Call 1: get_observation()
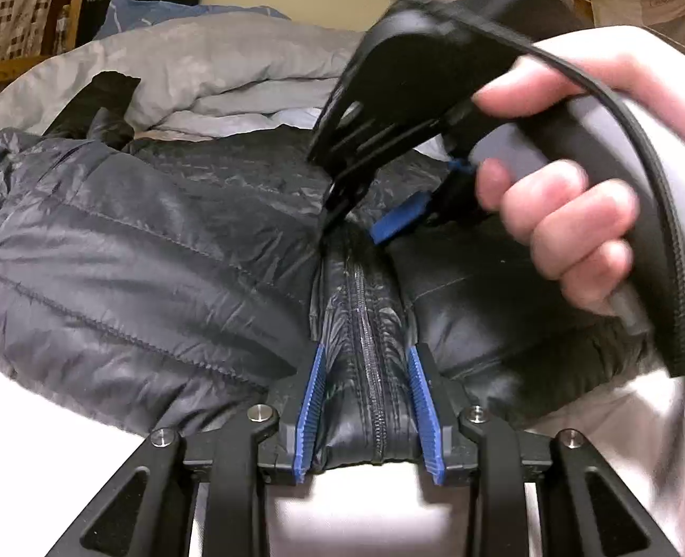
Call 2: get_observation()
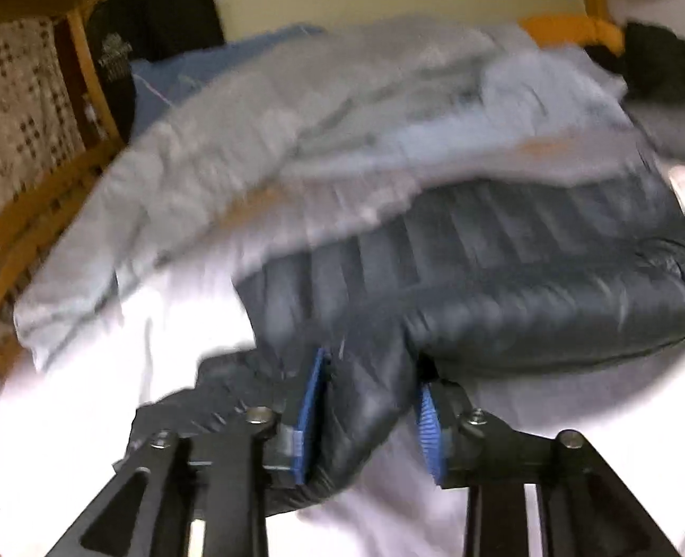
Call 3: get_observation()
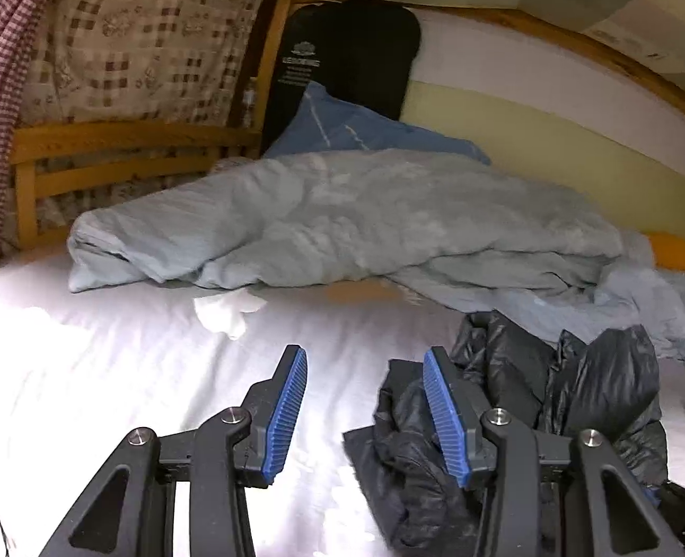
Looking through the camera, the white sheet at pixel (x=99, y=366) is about 273mm away.
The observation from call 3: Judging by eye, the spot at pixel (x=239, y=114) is 1069mm from the camera.
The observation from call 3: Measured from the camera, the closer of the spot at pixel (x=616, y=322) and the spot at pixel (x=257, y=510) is the spot at pixel (x=257, y=510).
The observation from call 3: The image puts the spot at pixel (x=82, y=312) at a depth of 340mm.
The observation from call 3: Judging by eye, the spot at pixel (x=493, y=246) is 659mm from the camera.
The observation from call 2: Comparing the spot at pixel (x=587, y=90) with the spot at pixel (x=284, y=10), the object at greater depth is the spot at pixel (x=284, y=10).
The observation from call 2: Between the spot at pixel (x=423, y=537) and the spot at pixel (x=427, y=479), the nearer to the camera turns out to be the spot at pixel (x=423, y=537).
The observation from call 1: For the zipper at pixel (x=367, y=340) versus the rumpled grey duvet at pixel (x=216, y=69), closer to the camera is the zipper.
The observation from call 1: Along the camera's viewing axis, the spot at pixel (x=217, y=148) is 318mm out.
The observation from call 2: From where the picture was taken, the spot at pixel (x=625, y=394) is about 168mm away.
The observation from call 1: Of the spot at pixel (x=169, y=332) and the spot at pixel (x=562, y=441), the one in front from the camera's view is the spot at pixel (x=562, y=441).
